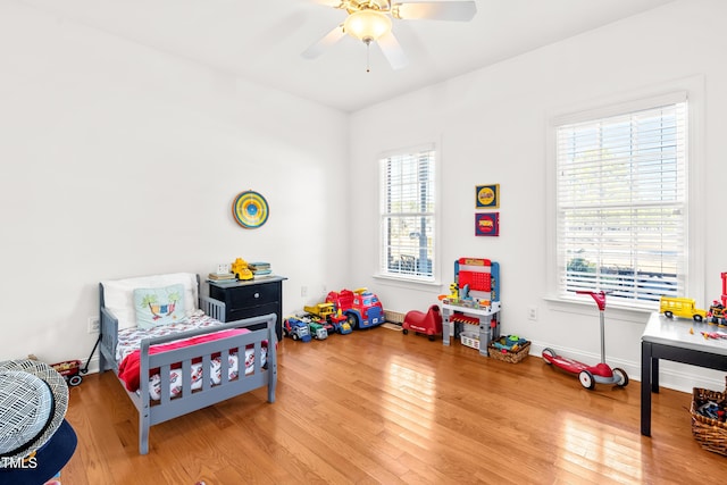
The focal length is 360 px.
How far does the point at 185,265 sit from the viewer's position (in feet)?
11.8

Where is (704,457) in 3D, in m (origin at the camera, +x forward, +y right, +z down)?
(1.95, 1.86, 1.17)

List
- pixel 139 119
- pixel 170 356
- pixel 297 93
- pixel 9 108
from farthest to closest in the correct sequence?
1. pixel 297 93
2. pixel 139 119
3. pixel 9 108
4. pixel 170 356

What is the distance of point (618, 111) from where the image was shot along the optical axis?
2947 millimetres

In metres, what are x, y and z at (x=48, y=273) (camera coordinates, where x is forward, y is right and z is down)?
(2.85, -2.51, 0.24)

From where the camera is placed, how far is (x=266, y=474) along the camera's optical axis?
1.83 metres

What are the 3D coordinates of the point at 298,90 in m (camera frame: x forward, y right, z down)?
(4.32, -0.79, -1.84)

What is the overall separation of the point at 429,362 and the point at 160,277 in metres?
2.60

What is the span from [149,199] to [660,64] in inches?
175

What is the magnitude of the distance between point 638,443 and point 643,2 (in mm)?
3075

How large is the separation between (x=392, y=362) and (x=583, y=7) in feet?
10.8

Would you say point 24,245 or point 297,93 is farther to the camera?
point 297,93

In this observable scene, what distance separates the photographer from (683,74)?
2.68m

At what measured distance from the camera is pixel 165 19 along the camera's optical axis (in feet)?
9.51

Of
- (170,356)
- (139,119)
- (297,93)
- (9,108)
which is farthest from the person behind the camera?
(297,93)

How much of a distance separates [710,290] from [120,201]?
478 cm

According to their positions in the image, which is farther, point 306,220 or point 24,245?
point 306,220

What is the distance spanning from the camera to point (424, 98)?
427cm

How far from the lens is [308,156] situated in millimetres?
4691

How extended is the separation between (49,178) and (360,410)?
3005 mm

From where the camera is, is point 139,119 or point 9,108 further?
point 139,119

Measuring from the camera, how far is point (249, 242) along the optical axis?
162 inches

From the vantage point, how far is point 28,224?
276 cm
